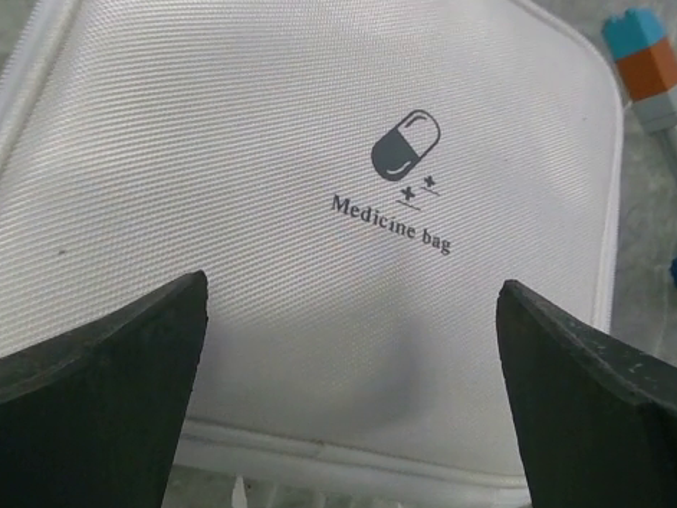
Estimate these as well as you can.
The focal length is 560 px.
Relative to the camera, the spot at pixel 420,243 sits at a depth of 21 centimetres.
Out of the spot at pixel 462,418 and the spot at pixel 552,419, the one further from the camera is the spot at pixel 462,418.
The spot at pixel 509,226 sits 23 centimetres from the camera.
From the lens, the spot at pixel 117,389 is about 10 centimetres away.
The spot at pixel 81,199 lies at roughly 16 centimetres from the camera.
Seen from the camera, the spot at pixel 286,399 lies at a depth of 18 centimetres.
